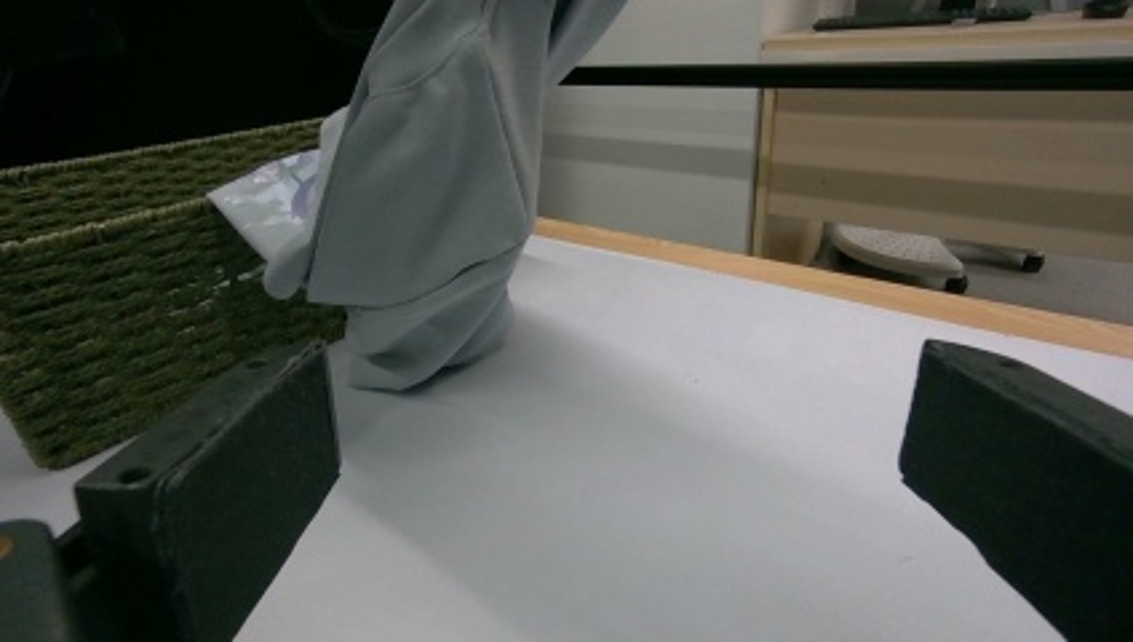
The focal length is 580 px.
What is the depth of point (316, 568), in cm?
23.7
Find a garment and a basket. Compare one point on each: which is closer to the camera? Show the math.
Garment: at (431, 188), depth ~ 27.1 cm
Basket: at (118, 306), depth ~ 31.3 cm
Depths: 27.1 < 31.3
Closer: garment
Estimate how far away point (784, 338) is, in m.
0.38
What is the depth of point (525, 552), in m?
0.24
